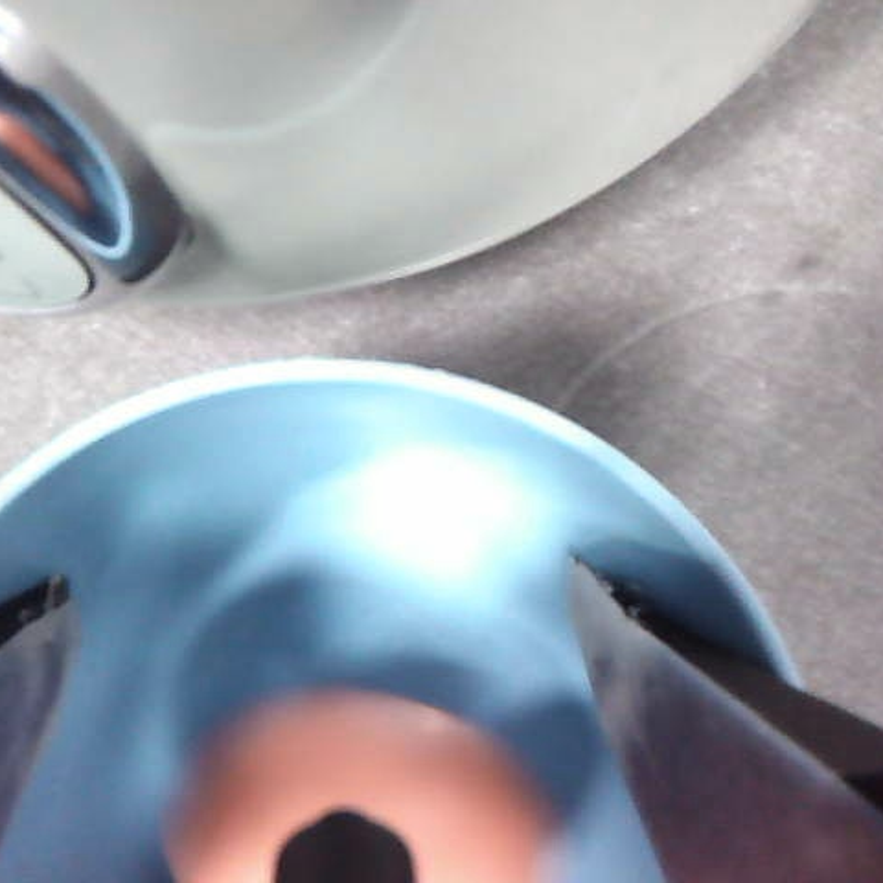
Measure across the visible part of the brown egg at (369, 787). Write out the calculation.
Physical size: about 5.1 cm
Edge pixels: (190, 787), (532, 787)
Size in pixels = 532 - 190 = 342 px
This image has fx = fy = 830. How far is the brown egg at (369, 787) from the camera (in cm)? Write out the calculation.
Distance from the camera = focal length * physical size / size in pixels = 830 * 5.1 / 342 = 12.4 cm
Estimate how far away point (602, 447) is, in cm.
10.4
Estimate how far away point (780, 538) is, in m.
0.158
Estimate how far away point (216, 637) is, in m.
0.142
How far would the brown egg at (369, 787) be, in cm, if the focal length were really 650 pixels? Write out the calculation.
Distance from the camera = focal length * physical size / size in pixels = 650 * 5.1 / 342 = 9.7 cm
